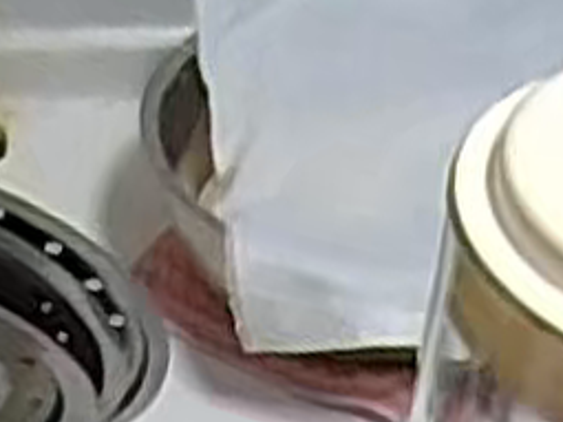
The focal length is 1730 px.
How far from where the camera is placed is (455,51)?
900 mm

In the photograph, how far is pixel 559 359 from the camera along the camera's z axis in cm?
40.9

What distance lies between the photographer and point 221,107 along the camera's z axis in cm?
87.2

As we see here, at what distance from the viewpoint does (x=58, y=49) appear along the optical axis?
0.942m

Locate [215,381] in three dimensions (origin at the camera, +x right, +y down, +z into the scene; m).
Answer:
(-0.031, 0.079, 0.811)

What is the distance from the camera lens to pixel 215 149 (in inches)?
34.38

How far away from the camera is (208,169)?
2.849 feet

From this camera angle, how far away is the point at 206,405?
0.798 m

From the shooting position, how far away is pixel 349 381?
0.806 metres

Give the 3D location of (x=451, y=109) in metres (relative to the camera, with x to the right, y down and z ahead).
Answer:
(0.088, -0.052, 0.896)

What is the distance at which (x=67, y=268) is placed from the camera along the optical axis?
1.895 ft

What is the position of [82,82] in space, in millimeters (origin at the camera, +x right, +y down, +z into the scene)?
(-111, -71, 962)
